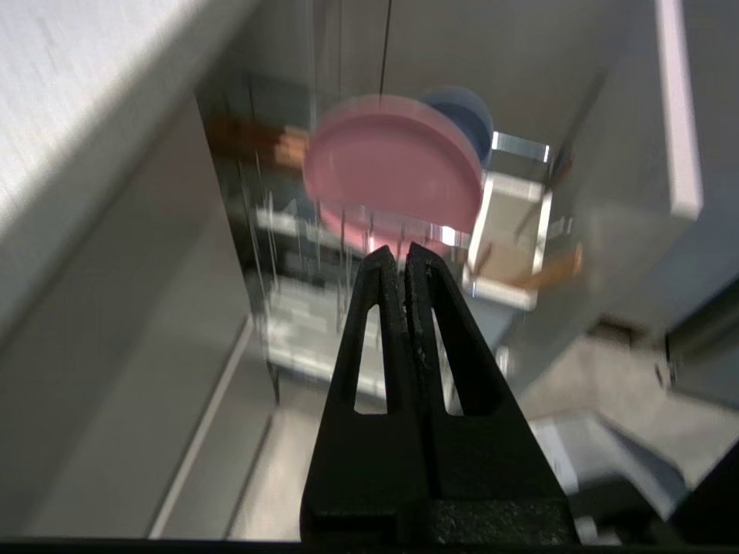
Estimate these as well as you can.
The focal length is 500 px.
1. Out of pixel [687, 420] and pixel [287, 143], which one is the farther away? Reply in plain English.
Measured from the camera, the farther of pixel [687, 420] and pixel [287, 143] is pixel [687, 420].
2. Out of pixel [295, 430] and pixel [639, 396], which one is the farther away? Reply in plain English.
Measured from the camera, the farther of pixel [295, 430] and pixel [639, 396] is pixel [639, 396].
3. Out of pixel [287, 166] and pixel [306, 355], which one is the farther away? Reply in plain English.
Measured from the camera, the farther of pixel [287, 166] and pixel [306, 355] is pixel [306, 355].
4. How far into the scene is pixel [491, 201], counting from the camera? Reply in plain English.
Measured from the camera, pixel [491, 201] is 59.8cm away.
5. how far away is pixel [287, 143] from pixel [687, 420]
Reply in plain English.
Measured in 3D, the distance from pixel [687, 420] to pixel [287, 143] is 104.6cm.
6. So how far is pixel [306, 355] from pixel [287, 166]? Reply in plain English.
Between pixel [306, 355] and pixel [287, 166], the distance is 37.2cm.
7. What's the spatial distance between pixel [639, 396] and pixel [491, 201]? Reply in plain English.
From pixel [639, 396] to pixel [491, 201] it is 77.1cm.
